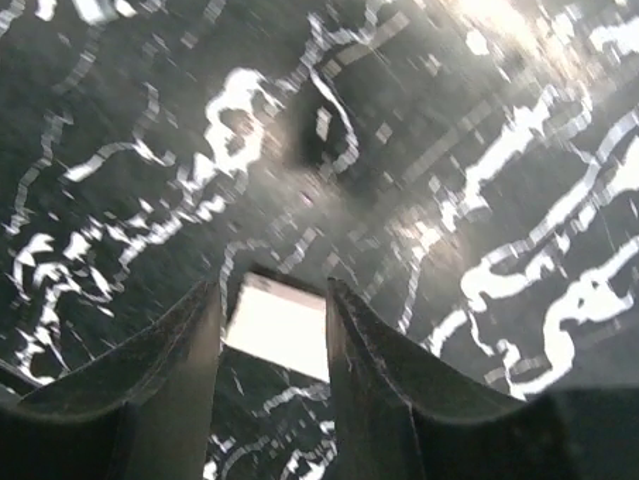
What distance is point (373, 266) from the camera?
247 mm

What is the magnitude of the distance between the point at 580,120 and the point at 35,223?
0.782 ft

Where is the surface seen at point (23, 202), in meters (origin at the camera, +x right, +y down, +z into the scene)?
(-0.138, -0.017, 0.246)

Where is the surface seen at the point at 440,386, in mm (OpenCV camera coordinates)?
(17, 21, 81)

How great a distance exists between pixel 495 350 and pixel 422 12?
0.498 ft

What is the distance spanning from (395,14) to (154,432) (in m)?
0.179

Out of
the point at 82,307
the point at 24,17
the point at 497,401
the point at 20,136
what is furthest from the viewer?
the point at 82,307

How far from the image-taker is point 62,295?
0.265 m

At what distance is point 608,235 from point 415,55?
10.9 centimetres

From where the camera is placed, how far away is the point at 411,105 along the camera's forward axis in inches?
8.59

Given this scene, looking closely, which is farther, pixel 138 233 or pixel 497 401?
pixel 138 233

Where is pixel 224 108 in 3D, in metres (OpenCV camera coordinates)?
(-0.039, -0.054, 0.223)

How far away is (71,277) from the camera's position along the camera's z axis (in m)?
0.260

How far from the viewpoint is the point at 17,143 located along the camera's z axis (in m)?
0.234

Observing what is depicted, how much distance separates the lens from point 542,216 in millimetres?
233

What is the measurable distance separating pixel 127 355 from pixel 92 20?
161mm

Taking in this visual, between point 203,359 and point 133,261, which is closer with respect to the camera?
point 203,359

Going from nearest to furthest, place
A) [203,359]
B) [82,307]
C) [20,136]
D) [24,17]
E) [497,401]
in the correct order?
[497,401] → [203,359] → [24,17] → [20,136] → [82,307]

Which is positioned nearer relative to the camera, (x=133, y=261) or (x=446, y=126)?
(x=446, y=126)

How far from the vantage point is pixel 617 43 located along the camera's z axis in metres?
0.205

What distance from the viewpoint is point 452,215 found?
0.236 m

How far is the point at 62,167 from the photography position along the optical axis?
238 mm

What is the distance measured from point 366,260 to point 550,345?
92mm
